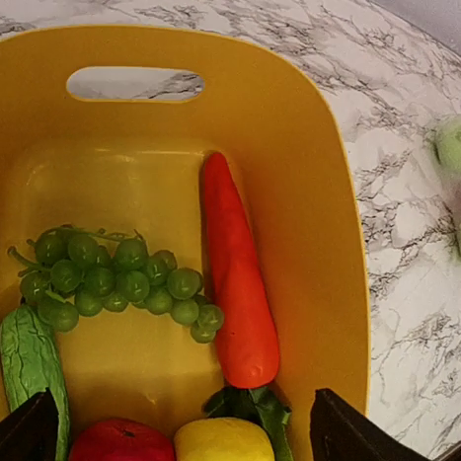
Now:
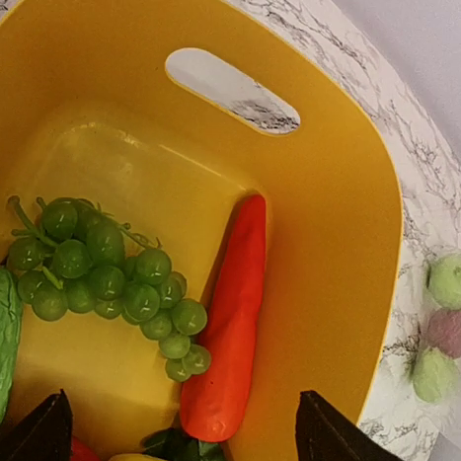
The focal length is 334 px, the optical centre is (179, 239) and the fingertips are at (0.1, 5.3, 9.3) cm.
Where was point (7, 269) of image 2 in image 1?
[27, 305]
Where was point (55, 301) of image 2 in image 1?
[66, 313]
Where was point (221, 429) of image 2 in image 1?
[260, 373]
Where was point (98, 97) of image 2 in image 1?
[39, 140]
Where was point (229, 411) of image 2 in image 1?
[260, 353]
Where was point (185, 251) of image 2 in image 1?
[169, 229]
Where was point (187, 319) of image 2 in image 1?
[179, 286]
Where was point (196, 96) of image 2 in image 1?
[108, 101]
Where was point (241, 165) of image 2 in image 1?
[188, 135]
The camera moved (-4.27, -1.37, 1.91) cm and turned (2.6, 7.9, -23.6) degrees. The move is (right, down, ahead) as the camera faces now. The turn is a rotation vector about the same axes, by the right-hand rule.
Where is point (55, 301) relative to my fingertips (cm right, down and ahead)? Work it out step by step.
Same point in image 1: (66, 313)
Lens distortion: small
With the camera's turn undone = (66, 313) rotated by (-2.6, -7.9, 23.6) degrees = (-14, 269)
Parallax in x = -14 − 55 = -69 px
Pixels from centre = -14 − 179 = -193 px
Depth = (focal length × move right − pixels from centre × move ahead) ÷ parallax = (334 × (-4.27) − (-193) × 1.91) ÷ (-69) = (-1426.18 − (-368.63)) ÷ (-69) = -1057.55 ÷ (-69) = 15.3 cm
Right of the camera ≈ -6.1 cm
Down from the camera ≈ 3.0 cm
Offset = (right, down, depth) − fingertips = (-6.1, 3.0, 15.3) − (0.1, 5.3, 9.3) = (-6.2, -2.3, 6.0) cm
Is that point where the fingertips would close? no
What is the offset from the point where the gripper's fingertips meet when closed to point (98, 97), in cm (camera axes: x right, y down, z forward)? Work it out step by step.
Same point in image 1: (39, 140)
Lens distortion: large, but it has little effect on this depth
With the camera's turn undone = (39, 140) rotated by (-2.6, -7.9, 23.6) degrees = (38, 91)
Parallax in x = 38 − 98 = -60 px
Pixels from centre = 38 − 179 = -141 px
Depth = (focal length × move right − pixels from centre × move ahead) ÷ parallax = (334 × (-4.27) − (-141) × 1.91) ÷ (-60) = (-1426.18 − (-269.31)) ÷ (-60) = -1156.87 ÷ (-60) = 19.3 cm
Right of the camera ≈ -5.1 cm
Down from the camera ≈ -8.9 cm
Offset = (right, down, depth) − fingertips = (-5.1, -8.9, 19.3) − (0.1, 5.3, 9.3) = (-5.2, -14.2, 10.0) cm
Is that point where the fingertips would close? no
